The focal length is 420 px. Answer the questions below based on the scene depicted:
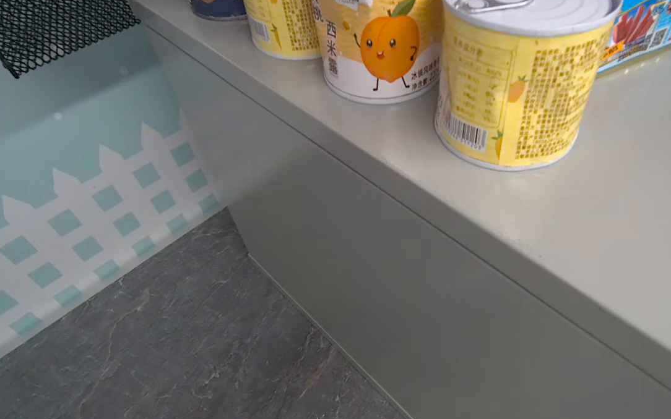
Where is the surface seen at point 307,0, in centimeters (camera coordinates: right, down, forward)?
(-1.4, -11.5, 26.8)

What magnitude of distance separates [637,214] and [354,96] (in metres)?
0.16

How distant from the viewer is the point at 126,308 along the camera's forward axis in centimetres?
62.4

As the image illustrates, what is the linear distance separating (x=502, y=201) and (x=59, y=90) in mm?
566

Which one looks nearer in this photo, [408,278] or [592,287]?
[592,287]

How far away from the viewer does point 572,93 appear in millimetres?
171

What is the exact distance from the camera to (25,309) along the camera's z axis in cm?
63.8

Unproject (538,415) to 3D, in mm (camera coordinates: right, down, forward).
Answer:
(119, 113, 219)

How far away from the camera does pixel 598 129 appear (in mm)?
207

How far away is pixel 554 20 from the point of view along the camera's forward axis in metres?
0.16

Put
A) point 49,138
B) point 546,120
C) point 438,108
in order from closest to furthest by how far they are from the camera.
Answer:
point 546,120 → point 438,108 → point 49,138

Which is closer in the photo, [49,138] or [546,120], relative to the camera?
[546,120]

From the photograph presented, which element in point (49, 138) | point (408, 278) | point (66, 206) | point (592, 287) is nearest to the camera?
point (592, 287)

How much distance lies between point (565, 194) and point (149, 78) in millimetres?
586

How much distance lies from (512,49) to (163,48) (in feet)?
1.10

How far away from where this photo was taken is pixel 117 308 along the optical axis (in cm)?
62.7

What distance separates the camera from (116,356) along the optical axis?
572 millimetres

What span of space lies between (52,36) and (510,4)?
1.205ft

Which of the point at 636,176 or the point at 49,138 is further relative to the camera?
the point at 49,138

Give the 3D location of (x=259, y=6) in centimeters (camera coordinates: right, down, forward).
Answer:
(-4.4, -11.4, 27.9)

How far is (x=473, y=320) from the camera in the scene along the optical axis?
223mm

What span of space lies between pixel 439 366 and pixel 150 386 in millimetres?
401

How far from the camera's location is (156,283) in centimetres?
64.4
